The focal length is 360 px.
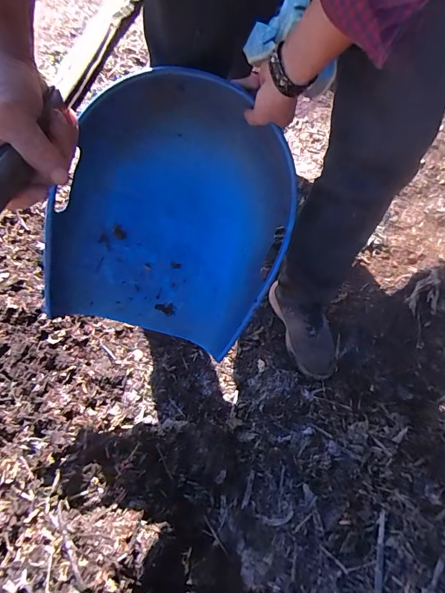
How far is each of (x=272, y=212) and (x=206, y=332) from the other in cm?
25.7

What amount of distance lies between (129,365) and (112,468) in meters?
0.242

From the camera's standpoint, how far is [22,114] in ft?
0.949

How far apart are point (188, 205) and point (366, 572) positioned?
23.99 inches

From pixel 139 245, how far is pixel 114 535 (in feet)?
1.474

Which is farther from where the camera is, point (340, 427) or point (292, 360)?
point (292, 360)

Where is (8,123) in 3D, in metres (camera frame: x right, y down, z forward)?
(-0.167, -0.134, 0.281)

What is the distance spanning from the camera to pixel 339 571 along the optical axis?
0.460 metres

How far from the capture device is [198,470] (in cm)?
58.5

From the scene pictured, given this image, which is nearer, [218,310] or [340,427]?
[340,427]

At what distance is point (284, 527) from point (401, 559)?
0.148 metres

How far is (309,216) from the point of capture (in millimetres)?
574

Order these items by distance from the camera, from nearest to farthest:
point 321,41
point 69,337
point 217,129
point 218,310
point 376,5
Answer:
point 376,5 < point 321,41 < point 217,129 < point 218,310 < point 69,337

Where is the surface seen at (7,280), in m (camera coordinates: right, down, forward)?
(-0.545, -0.040, 0.918)

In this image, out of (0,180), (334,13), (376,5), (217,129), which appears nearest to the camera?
(0,180)

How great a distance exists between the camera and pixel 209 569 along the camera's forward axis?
0.511m

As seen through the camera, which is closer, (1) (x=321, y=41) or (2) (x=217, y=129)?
(1) (x=321, y=41)

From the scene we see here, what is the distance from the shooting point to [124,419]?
0.700 metres

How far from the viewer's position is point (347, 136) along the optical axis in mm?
485

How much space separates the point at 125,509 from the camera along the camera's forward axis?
51.1cm

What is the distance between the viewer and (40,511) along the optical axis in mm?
547

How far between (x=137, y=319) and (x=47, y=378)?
258 millimetres

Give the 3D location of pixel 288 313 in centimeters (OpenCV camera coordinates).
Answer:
(14.3, 3.7, 78.0)
